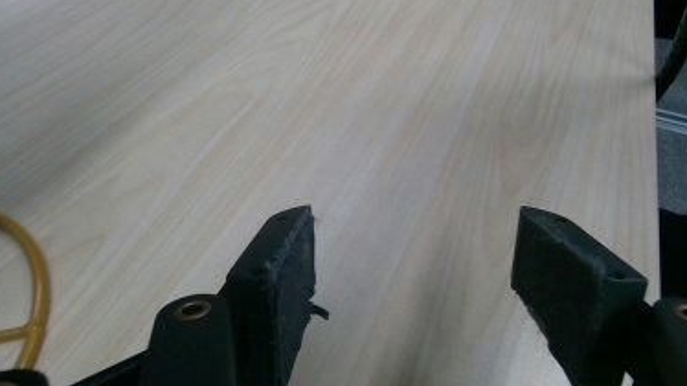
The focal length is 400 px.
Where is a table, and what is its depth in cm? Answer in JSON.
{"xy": [359, 81], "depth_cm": 25.3}
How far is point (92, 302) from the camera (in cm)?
16.3
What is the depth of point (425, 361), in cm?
14.9
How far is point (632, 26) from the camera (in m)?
0.297
